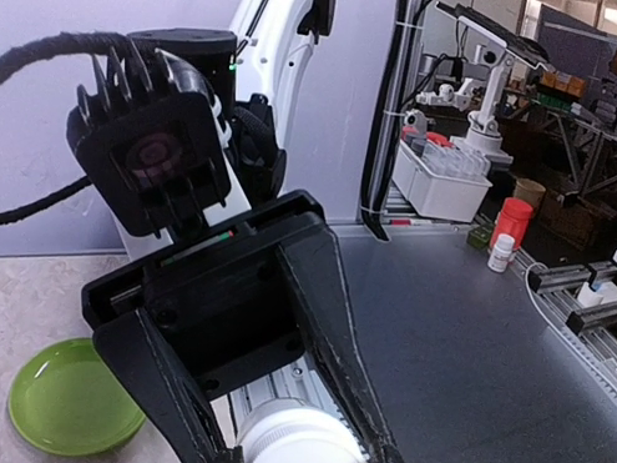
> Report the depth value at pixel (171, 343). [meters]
~0.155 metres
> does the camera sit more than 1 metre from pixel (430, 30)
no
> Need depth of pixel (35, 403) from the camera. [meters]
~0.352 metres
